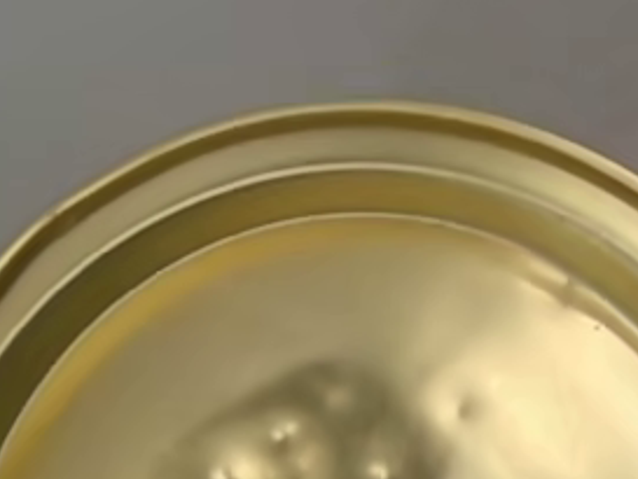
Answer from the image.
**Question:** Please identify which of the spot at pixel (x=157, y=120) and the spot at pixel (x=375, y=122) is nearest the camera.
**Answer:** the spot at pixel (x=375, y=122)

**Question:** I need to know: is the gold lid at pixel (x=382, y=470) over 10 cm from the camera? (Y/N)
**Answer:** Y

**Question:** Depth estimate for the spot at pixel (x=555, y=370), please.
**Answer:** about 14.6 cm

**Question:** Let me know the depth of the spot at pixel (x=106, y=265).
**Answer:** about 16.1 cm

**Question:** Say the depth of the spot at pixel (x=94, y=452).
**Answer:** about 15.7 cm

